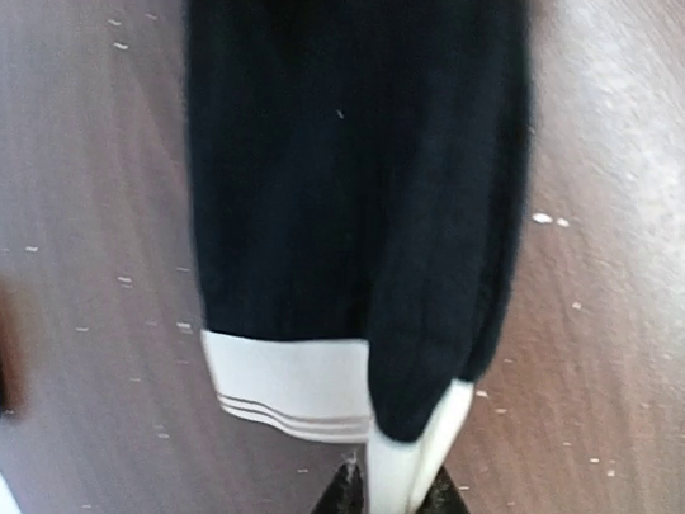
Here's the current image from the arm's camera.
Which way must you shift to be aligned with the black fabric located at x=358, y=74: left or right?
Left

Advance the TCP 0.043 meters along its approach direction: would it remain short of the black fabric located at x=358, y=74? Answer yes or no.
Yes

